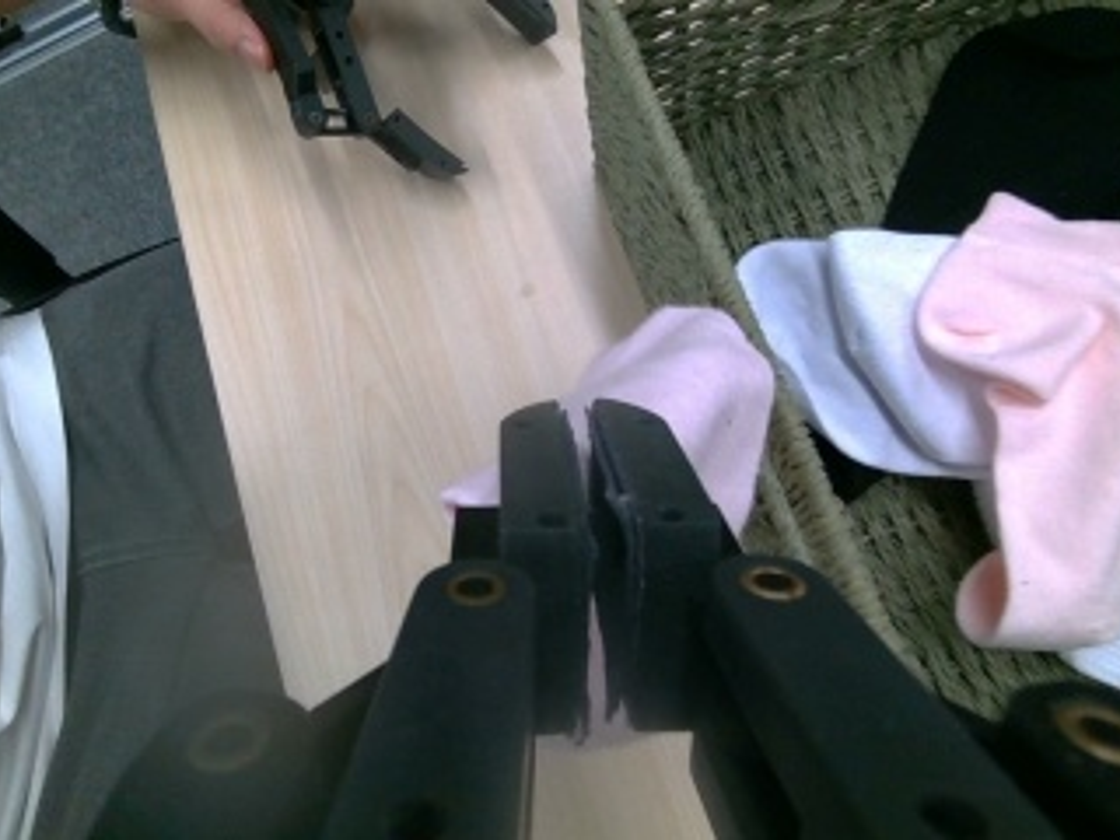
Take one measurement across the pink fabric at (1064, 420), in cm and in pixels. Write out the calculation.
Physical span ≈ 14.2 cm
Opposite edges: (1059, 220), (1070, 644)
Apparent span = √((1070 − 1059)² + (644 − 220)²) = 424 px
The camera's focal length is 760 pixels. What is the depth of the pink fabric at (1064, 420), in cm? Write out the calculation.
Depth = focal length × physical span / apparent span = 760 × 14.2 / 424 = 25.5 cm
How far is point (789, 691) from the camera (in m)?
0.057
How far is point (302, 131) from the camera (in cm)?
31.4
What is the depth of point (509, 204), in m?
0.343
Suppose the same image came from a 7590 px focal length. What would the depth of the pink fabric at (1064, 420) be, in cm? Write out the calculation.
Depth = focal length × physical span / apparent span = 7590 × 14.2 / 424 = 254.2 cm
